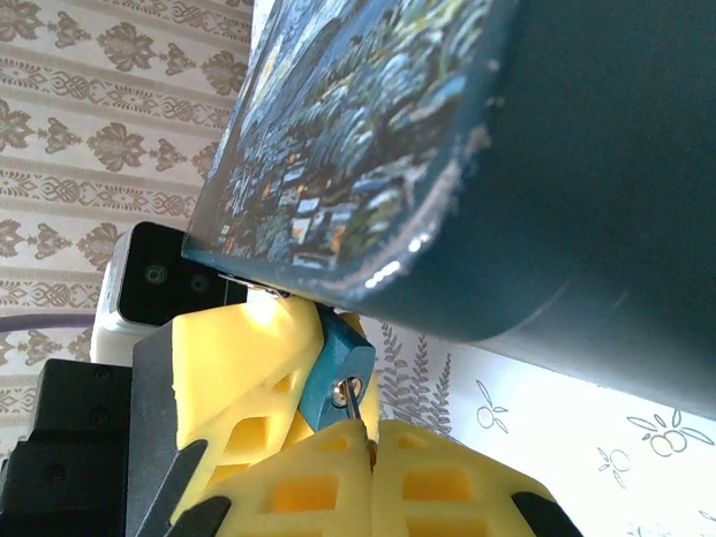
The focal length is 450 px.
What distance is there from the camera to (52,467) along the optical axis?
0.124 m

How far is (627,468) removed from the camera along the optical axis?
0.384 feet

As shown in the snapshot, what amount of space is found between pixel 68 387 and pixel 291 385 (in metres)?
0.081

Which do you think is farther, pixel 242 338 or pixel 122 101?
pixel 122 101

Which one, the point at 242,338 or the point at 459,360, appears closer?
the point at 242,338

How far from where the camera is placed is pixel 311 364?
103 mm

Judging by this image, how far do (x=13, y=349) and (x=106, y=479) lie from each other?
0.595m

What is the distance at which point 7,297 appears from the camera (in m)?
0.583

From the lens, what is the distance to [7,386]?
585 millimetres

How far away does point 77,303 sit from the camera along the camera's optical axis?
0.617 metres

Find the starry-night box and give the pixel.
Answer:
(371, 133)

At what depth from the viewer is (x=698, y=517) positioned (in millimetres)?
102

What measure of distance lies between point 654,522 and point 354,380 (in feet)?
0.276

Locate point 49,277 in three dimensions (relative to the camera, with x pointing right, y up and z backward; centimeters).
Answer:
(-41.3, -1.2, -60.2)

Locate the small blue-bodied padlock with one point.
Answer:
(339, 362)

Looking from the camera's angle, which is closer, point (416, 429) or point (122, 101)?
point (416, 429)

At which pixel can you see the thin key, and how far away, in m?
[353, 405], 0.103 m

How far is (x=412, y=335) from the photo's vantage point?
21.3 cm

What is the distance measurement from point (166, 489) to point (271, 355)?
0.036 m

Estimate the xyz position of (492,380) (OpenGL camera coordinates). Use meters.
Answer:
(0.050, -0.041, -0.164)
